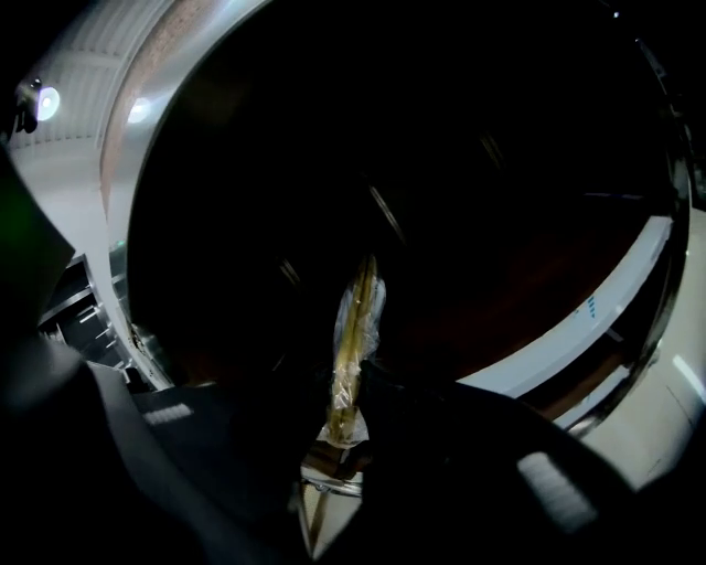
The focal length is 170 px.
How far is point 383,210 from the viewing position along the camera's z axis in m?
0.42

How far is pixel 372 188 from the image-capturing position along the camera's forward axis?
399 millimetres

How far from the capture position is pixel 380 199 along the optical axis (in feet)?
1.33

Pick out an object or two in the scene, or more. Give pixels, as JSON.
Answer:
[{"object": "slipper", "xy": [356, 321]}]
